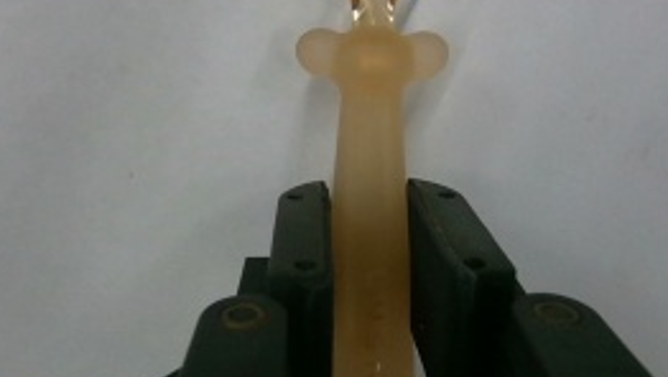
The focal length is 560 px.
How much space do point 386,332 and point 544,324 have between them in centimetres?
2.8

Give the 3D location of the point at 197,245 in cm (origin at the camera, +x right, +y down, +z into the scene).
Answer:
(-2.9, 1.2, 11.5)

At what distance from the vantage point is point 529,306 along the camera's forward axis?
71 mm

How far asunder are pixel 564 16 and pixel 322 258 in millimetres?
77

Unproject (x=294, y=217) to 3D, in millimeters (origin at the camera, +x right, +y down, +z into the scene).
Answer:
(-6, 5, 87)

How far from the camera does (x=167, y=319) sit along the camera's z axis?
0.379 ft

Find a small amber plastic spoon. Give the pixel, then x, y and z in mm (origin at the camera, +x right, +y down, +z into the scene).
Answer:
[370,227], at (6, 6, 89)

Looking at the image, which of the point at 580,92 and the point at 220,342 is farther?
the point at 580,92

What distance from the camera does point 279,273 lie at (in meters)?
0.07

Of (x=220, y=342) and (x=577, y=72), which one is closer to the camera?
(x=220, y=342)

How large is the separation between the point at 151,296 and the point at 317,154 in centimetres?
4.6

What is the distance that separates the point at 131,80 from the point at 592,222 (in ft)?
0.33

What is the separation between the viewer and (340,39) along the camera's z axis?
0.10m

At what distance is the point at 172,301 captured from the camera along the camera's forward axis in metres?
0.12

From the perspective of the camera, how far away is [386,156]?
0.299 ft

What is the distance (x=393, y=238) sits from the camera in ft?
0.29

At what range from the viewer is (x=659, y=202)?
11.7 cm
